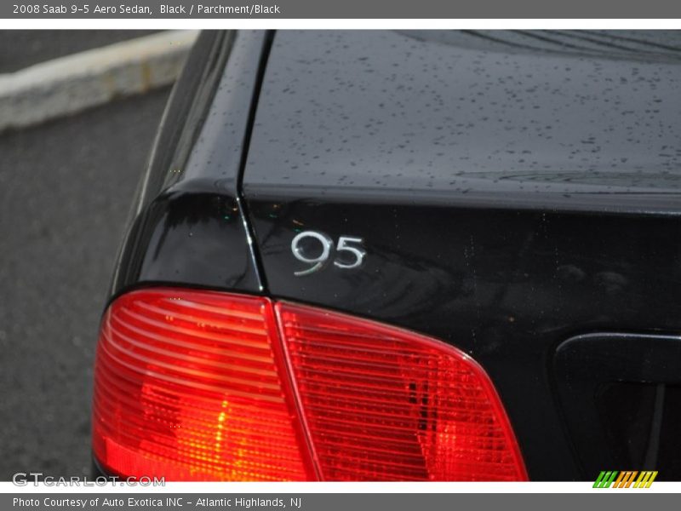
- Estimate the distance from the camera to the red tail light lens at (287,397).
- 1.65 m
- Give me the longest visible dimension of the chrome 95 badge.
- 0.08 m
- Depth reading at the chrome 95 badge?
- 1.59 m
